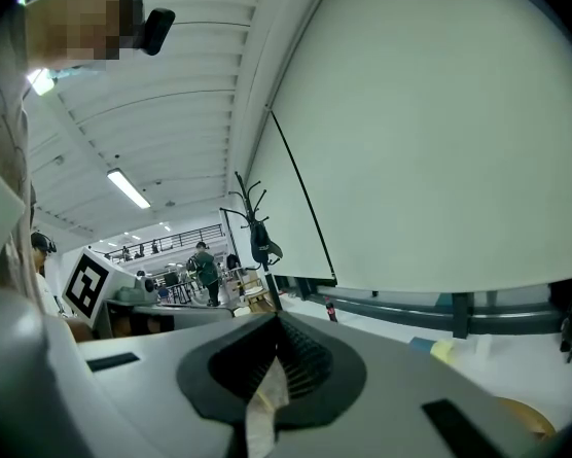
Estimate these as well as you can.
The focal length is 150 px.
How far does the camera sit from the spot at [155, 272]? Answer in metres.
roughly 3.97m
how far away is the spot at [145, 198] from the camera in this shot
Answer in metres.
roughly 2.24m
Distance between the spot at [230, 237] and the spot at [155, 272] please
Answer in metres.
roughly 2.85m
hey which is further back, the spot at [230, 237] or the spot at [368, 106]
the spot at [230, 237]
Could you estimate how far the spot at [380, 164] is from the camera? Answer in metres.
roughly 0.70m
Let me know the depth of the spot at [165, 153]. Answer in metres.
roughly 1.94m
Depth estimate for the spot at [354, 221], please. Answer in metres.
roughly 0.94m
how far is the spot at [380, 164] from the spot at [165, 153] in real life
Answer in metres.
roughly 2.79m
